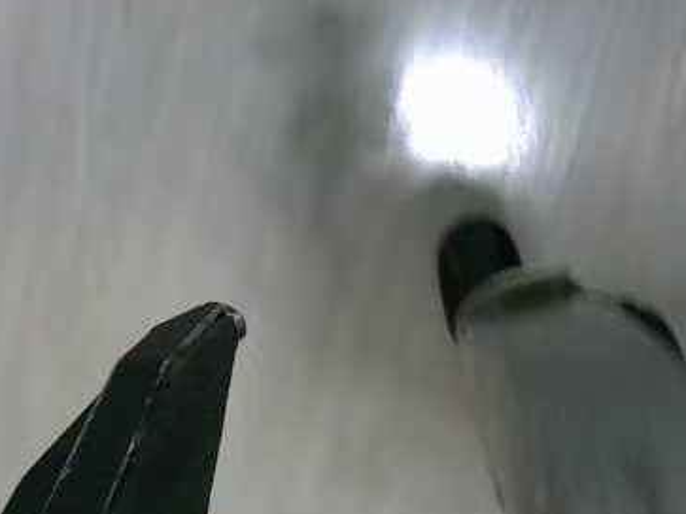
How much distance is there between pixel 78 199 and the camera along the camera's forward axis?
2.012 ft

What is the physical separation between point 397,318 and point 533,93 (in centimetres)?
20.3

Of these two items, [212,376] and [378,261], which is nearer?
[212,376]

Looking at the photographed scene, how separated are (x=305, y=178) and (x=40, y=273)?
22.2 centimetres

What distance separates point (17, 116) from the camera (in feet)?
1.98

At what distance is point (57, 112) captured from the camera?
601mm

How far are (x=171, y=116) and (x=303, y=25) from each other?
0.12 meters

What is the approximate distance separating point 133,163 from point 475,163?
0.26 metres

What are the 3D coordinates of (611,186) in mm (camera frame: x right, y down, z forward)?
(206, -54, 571)

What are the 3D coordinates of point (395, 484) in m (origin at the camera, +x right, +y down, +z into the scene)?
(0.045, 0.189, 0.640)

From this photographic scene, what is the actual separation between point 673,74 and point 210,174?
0.36 m

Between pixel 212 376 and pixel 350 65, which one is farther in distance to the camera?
pixel 350 65

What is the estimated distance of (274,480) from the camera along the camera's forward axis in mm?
648

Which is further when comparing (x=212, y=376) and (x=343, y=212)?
(x=343, y=212)

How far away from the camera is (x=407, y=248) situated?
0.60m

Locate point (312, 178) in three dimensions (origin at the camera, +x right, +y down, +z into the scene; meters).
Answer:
(-0.021, -0.060, 0.594)

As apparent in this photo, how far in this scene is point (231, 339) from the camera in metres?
0.11

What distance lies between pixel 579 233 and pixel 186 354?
20.85 inches

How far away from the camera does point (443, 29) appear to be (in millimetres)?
559

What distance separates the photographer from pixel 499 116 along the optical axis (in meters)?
0.57

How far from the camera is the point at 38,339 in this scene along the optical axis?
0.64 m
